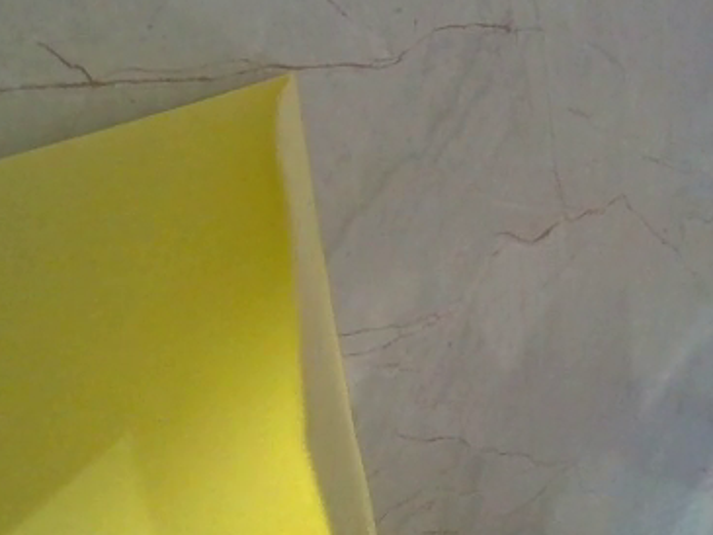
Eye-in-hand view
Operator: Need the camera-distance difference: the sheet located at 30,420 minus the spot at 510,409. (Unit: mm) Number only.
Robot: -101
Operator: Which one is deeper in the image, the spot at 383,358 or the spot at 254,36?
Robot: spot at 383,358
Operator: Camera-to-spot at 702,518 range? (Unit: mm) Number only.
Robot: 392
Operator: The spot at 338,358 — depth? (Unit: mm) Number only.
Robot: 146
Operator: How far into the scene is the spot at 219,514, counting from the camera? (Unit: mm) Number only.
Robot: 127
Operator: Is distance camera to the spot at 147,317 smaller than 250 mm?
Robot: yes
